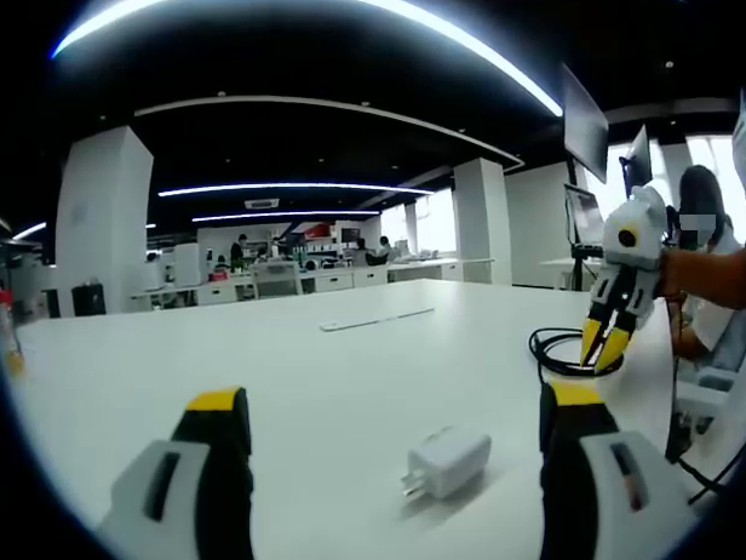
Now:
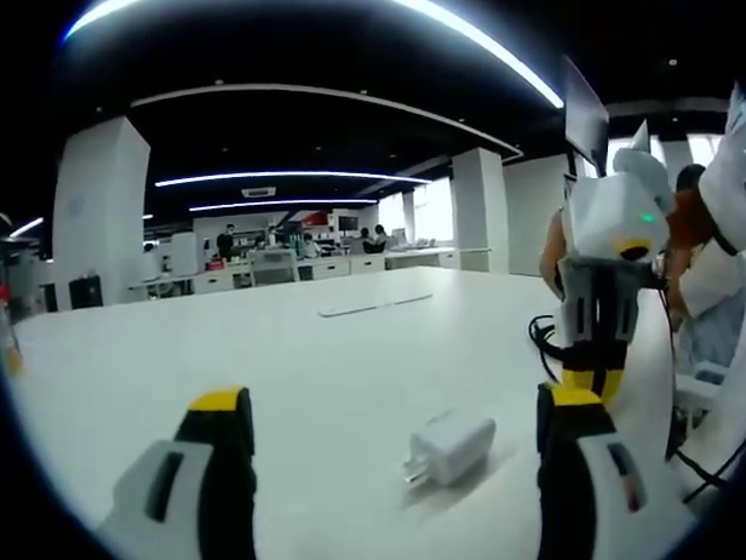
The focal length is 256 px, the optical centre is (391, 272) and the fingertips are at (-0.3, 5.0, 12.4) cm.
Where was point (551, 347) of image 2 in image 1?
[550, 360]
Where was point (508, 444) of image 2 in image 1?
[504, 459]
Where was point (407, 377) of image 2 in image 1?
[407, 392]
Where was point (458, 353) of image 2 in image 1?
[458, 368]
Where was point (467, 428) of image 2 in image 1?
[463, 445]
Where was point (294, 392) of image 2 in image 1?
[294, 404]
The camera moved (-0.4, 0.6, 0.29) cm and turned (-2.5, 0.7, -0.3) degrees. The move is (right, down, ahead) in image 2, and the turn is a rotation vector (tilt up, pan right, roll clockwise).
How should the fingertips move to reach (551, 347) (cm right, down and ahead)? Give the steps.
Match in image 1: (550, 360)
Lens distortion: too large to triangulate
Depth by eye ≈ 27.7 cm
Right of the camera ≈ 21.0 cm
Down from the camera ≈ 9.9 cm
From the fingertips = (right, down, depth) − fingertips = (21.0, 9.9, 27.7) − (-0.3, 5.0, 12.4) = (21.3, 4.9, 15.3) cm
Is that point where the fingertips would close? no
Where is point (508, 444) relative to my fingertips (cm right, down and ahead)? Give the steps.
Match in image 1: (504, 459)
Lens distortion: too large to triangulate
Depth by eye ≈ 14.5 cm
Right of the camera ≈ 8.8 cm
Down from the camera ≈ 13.0 cm
From the fingertips = (right, down, depth) − fingertips = (8.8, 13.0, 14.5) − (-0.3, 5.0, 12.4) = (9.1, 8.0, 2.1) cm
Is that point where the fingertips would close? no
